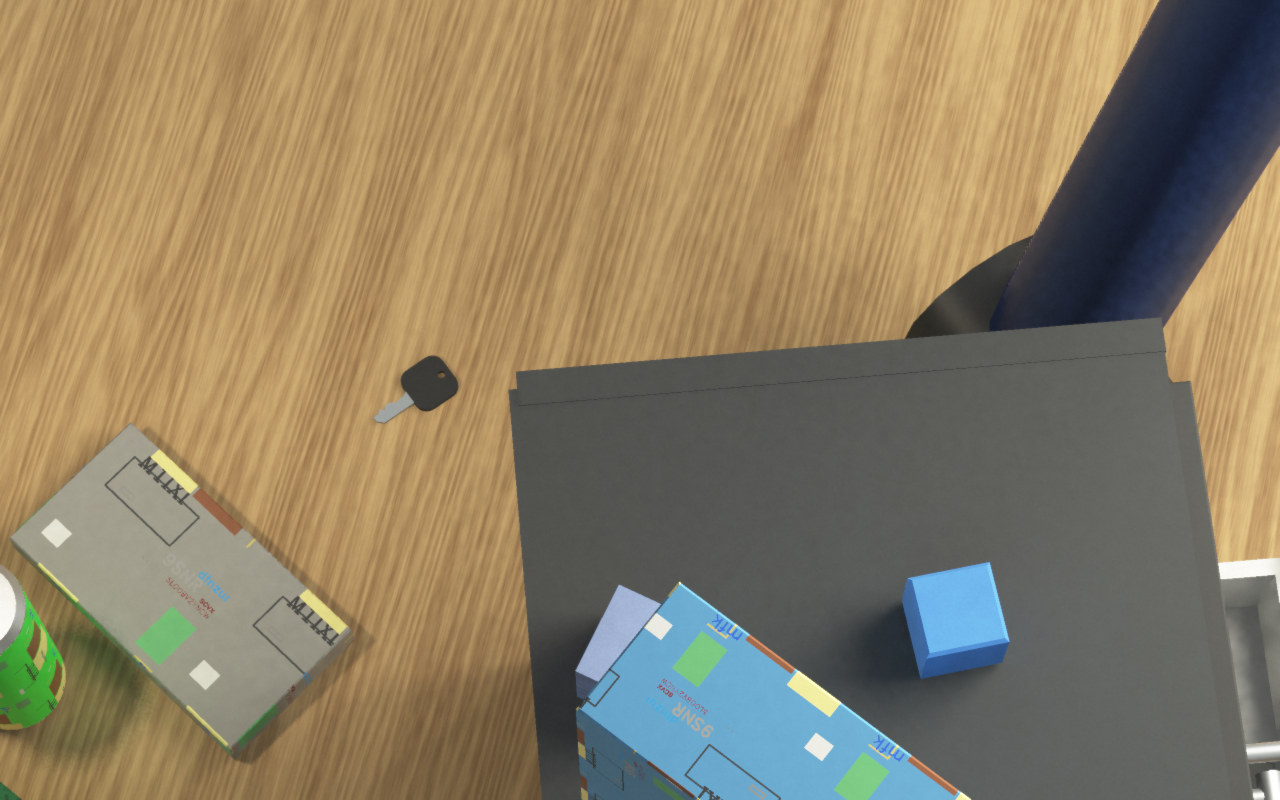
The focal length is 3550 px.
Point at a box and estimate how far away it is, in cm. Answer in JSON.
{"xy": [182, 590], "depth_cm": 181.0}
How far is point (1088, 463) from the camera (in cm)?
140.2
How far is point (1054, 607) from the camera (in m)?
1.38
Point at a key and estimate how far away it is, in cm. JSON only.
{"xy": [422, 388], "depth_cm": 186.6}
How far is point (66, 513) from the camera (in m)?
1.82
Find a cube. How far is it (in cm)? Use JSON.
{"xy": [955, 620], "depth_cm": 134.7}
